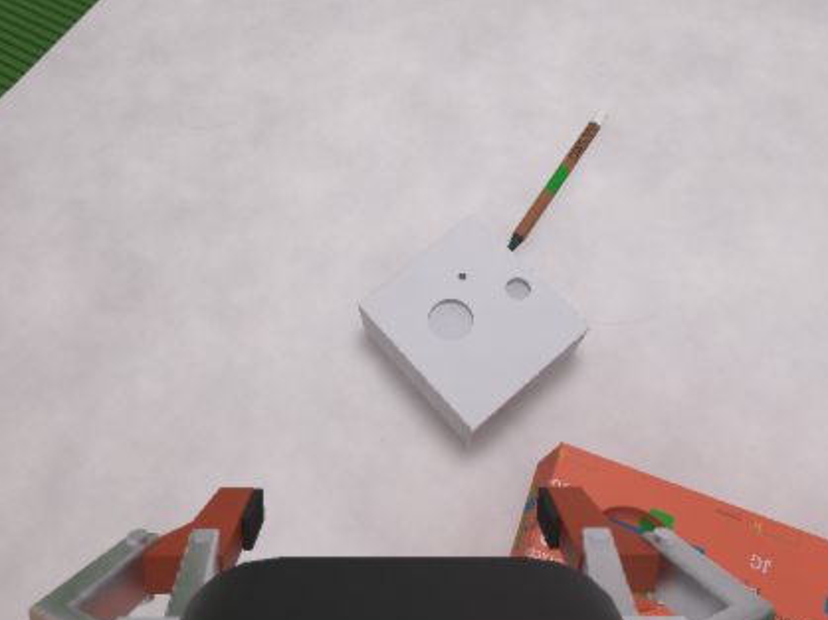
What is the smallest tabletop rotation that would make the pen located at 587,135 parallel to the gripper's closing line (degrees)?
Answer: About 56 deg
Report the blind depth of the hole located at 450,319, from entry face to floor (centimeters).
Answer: About 0.5 cm
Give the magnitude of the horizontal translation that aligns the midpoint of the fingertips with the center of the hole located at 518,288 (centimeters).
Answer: About 13.3 cm
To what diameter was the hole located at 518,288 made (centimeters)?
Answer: About 1.3 cm
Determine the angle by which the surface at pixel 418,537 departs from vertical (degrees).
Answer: About 90 deg
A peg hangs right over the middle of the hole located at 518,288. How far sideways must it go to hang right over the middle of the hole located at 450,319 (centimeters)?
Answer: About 4.0 cm
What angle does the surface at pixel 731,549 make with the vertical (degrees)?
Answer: About 90 deg
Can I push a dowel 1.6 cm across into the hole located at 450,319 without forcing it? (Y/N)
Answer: Y
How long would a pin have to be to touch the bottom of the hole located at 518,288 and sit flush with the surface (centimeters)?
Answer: About 0.6 cm
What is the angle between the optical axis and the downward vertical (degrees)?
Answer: About 23 deg
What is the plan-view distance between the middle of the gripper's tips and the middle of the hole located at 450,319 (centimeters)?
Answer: About 10.4 cm
